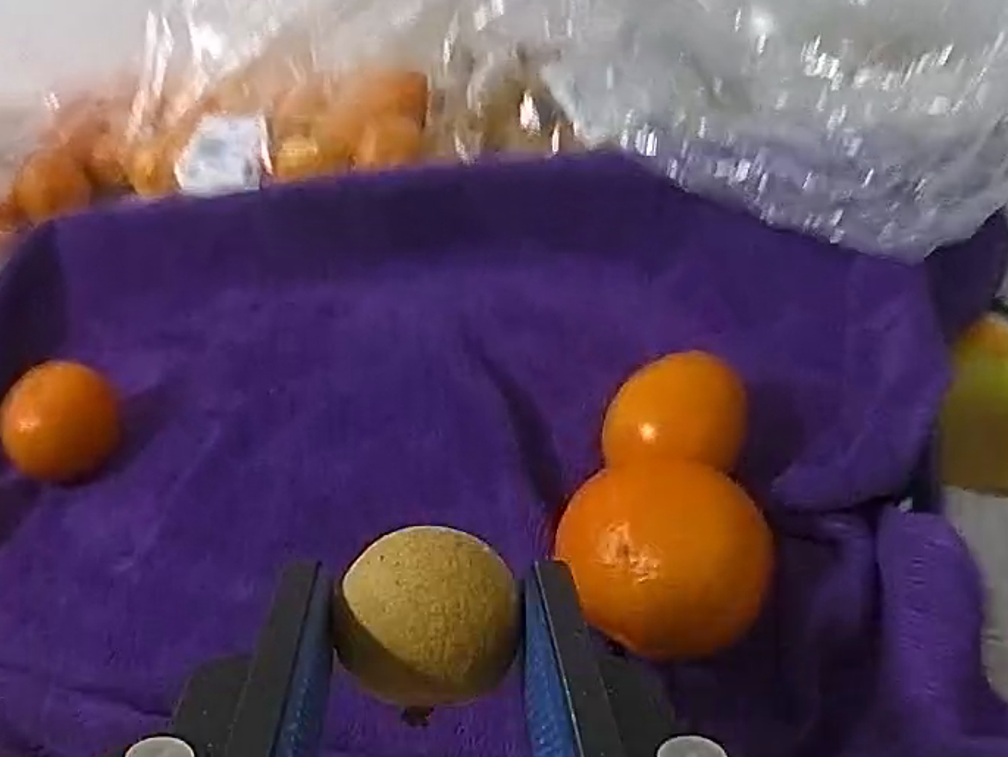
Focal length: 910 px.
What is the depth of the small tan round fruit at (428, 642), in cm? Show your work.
Actual size: about 2.4 cm
Edge pixels: (428, 526), (428, 709)
Size in the image = 709 - 526 = 183 px
Distance from the camera = focal length * actual size / size in the image = 910 * 2.4 / 183 = 11.9 cm
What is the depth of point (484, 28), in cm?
35.3
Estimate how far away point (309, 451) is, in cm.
26.1
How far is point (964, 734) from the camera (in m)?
0.11
